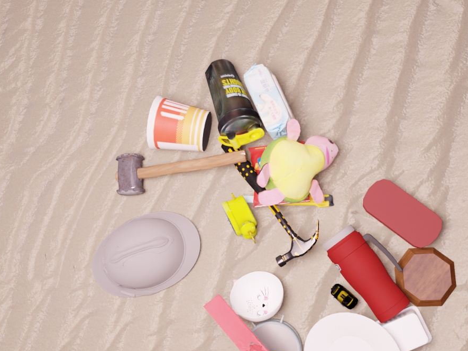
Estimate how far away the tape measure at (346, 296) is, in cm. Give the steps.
Edges: (332, 286), (355, 306)
True size parallel to the image plane: about 6.4 cm
Size in the image = sqrt((355 - 332)^2 + (306 - 286)^2) = 30 px
Focal length: about 490 px
Depth = focal length * true size / size in the image = 490 * 6.4 / 30 = 104.5 cm
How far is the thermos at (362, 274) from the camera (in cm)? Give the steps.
Edges: (335, 235), (397, 314)
True size parallel to the image plane: about 21.1 cm
Size in the image = sqrt((397 - 335)^2 + (314 - 235)^2) = 100 px
Depth = focal length * true size / size in the image = 490 * 21.1 / 100 = 103.4 cm
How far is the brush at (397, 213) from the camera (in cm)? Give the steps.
Edges: (368, 189), (437, 238)
True size parallel to the image plane: about 18.4 cm
Size in the image = sqrt((437 - 368)^2 + (238 - 189)^2) = 85 px
Depth = focal length * true size / size in the image = 490 * 18.4 / 85 = 106.1 cm
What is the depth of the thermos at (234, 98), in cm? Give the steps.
Edges: (210, 63), (250, 142)
True size parallel to the image plane: about 20.1 cm
Size in the image = sqrt((250 - 210)^2 + (142 - 63)^2) = 89 px
Depth = focal length * true size / size in the image = 490 * 20.1 / 89 = 110.7 cm
